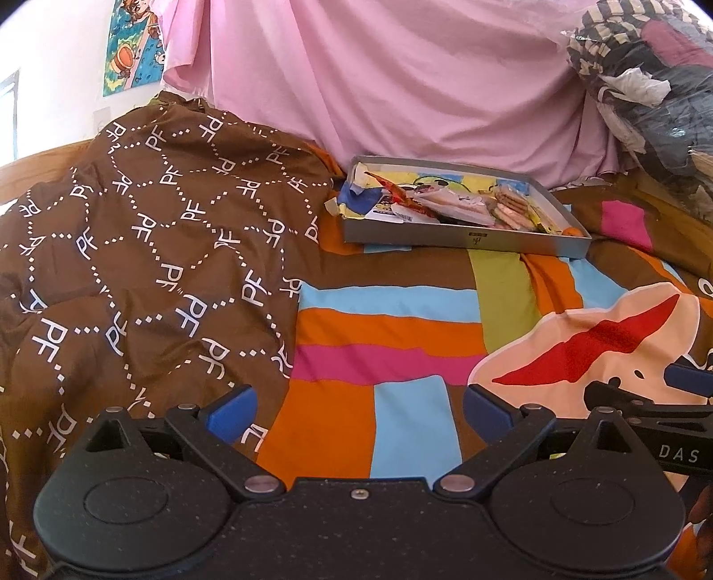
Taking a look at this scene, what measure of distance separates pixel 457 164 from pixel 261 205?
38.6 cm

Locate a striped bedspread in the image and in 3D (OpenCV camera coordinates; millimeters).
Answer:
(379, 321), at (19, 14, 324)

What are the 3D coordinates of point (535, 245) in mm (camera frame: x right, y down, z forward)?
(230, -80, 389)

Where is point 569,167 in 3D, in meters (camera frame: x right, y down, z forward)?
(0.433, -0.289, 0.546)

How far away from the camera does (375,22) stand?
444mm

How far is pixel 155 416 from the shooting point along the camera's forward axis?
174mm

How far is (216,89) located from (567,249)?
0.633 m

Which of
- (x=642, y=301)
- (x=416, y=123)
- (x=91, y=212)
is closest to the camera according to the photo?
(x=91, y=212)

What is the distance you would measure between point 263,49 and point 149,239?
424 millimetres

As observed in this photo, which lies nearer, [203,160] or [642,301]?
[642,301]

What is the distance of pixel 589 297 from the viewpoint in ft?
1.117

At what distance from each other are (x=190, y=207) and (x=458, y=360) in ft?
1.116

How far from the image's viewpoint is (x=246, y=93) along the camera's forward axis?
49.1 centimetres

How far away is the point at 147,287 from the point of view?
27.1 centimetres

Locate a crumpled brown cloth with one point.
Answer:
(147,250)

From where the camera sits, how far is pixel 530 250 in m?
0.396

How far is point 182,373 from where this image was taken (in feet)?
0.710

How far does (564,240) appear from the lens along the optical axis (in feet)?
1.237

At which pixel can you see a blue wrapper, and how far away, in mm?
[359, 199], 478 mm

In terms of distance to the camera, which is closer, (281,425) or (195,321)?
(281,425)
